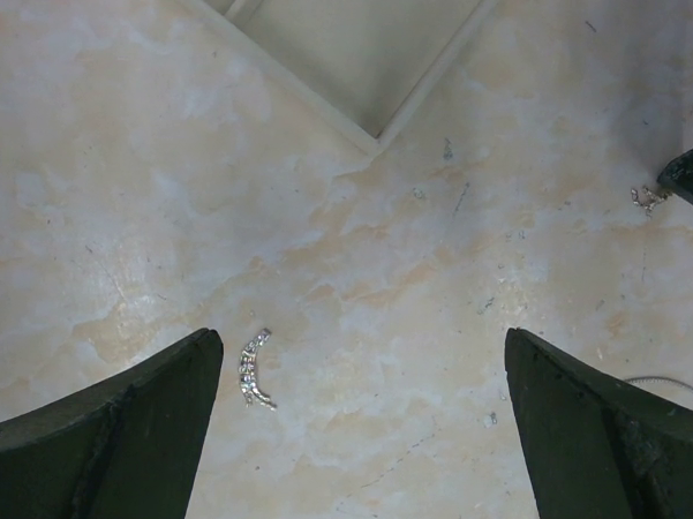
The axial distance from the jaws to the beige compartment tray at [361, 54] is 147 millimeters.
